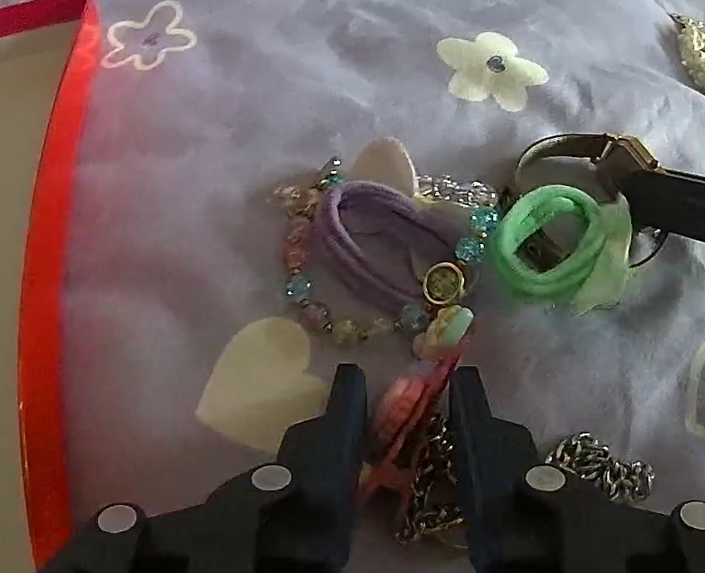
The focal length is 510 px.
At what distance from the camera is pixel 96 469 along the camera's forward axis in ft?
0.380

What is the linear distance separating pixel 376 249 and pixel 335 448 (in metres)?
0.063

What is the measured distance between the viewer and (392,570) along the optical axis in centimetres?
10.9

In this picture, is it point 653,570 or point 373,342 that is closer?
point 653,570

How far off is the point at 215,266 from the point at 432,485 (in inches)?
3.30

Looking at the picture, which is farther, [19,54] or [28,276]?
[19,54]

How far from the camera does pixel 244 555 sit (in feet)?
0.213

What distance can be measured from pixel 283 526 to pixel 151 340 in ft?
0.251

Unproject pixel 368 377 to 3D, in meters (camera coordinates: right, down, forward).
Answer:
(0.004, 0.024, 0.133)

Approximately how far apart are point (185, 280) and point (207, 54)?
9.7 cm

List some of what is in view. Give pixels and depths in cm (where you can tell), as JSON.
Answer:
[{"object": "pink clip", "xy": [404, 399], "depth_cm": 11.8}, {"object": "red tray", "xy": [51, 287], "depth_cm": 12.7}, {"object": "chain", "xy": [429, 494]}]

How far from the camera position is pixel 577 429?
0.129 meters

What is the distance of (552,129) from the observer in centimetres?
17.4

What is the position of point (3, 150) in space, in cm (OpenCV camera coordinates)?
(-13.3, -4.7, 15.5)

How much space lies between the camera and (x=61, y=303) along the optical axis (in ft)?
0.441

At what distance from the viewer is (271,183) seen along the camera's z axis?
0.157 m

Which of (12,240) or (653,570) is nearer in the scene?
(653,570)

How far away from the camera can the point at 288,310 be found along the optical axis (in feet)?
0.458
